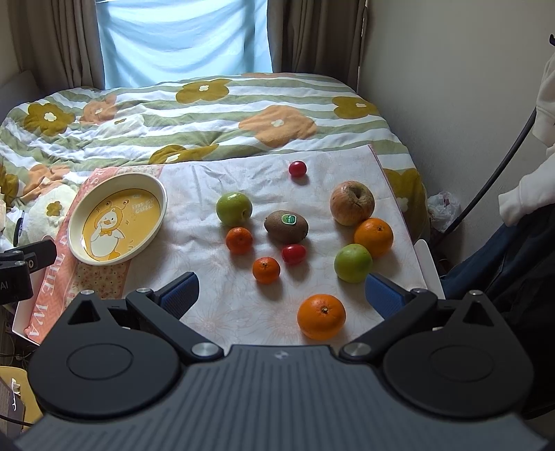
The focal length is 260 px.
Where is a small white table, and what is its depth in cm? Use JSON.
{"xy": [424, 258], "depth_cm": 34.4}
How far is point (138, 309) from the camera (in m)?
0.07
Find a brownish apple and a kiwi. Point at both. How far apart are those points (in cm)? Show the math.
Brownish apple: pixel (351, 203), depth: about 36.9 cm
Kiwi: pixel (286, 226), depth: about 36.6 cm
Gap in the image plane: about 10.2 cm
Depth gap = 36.9 - 36.6 = 0.3 cm
Total distance = sqrt(gap in the image plane^2 + depth gap^2) = sqrt(10.2^2 + 0.3^2) = 10.2 cm
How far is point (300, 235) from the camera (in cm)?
37.1
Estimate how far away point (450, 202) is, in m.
0.80
